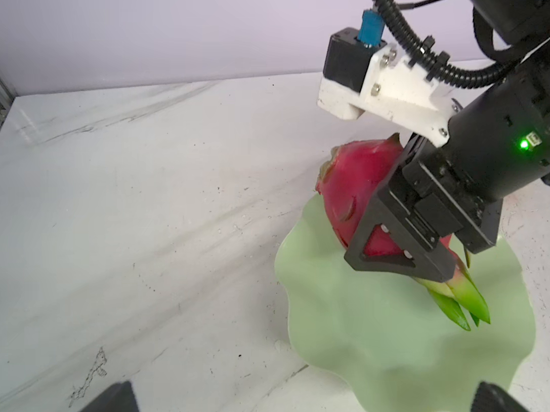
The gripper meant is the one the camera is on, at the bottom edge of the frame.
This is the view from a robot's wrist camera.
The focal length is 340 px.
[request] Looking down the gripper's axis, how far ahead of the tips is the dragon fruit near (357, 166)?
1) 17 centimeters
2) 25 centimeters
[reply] 1
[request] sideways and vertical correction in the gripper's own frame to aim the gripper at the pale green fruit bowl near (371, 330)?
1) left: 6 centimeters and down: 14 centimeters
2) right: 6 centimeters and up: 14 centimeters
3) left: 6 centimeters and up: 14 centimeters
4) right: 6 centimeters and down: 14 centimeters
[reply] 4
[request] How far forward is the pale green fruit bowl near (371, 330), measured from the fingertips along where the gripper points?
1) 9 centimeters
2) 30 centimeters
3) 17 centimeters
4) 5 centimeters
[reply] 3
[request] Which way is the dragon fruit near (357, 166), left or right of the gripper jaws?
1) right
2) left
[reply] 1
